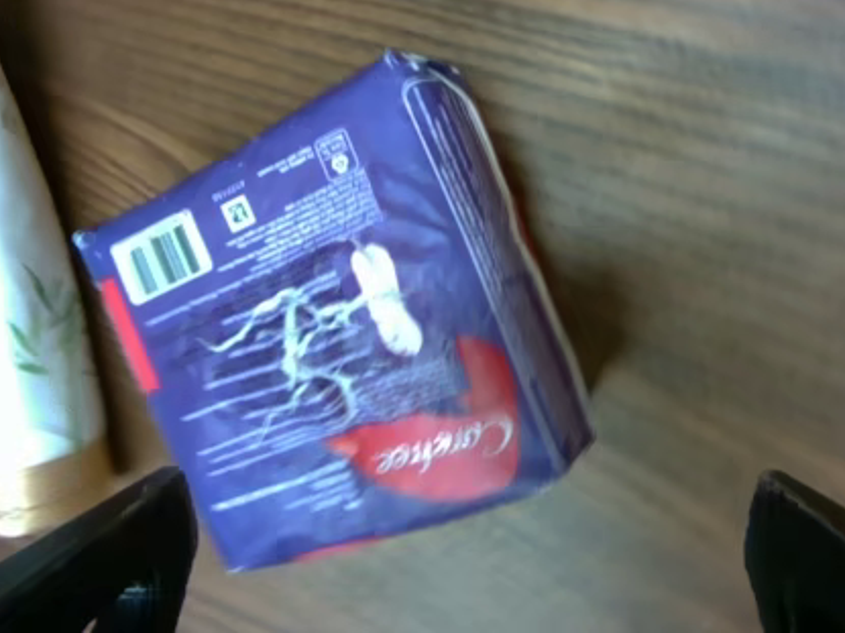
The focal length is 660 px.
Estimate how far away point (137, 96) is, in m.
0.253
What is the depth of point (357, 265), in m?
0.170
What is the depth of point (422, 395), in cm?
17.4
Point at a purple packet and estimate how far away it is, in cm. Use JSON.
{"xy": [343, 338], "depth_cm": 17.5}
